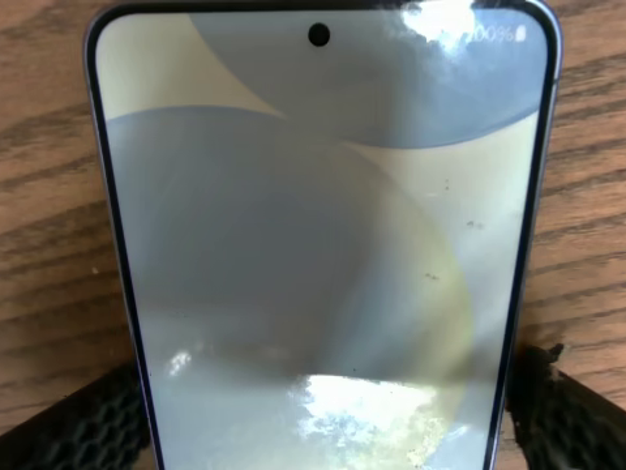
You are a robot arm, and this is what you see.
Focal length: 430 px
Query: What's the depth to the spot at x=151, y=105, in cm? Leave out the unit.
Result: 6.9
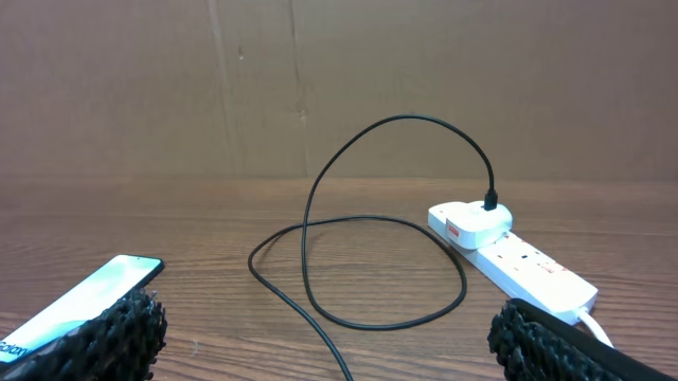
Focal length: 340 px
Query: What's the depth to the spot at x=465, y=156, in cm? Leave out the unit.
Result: 59.2
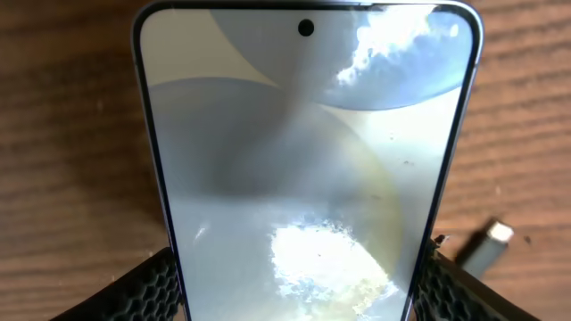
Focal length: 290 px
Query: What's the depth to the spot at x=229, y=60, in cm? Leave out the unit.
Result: 6.4
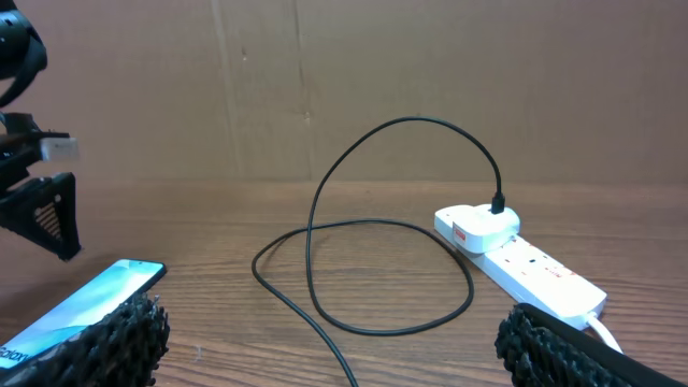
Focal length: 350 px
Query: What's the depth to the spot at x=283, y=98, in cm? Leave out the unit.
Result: 60.7
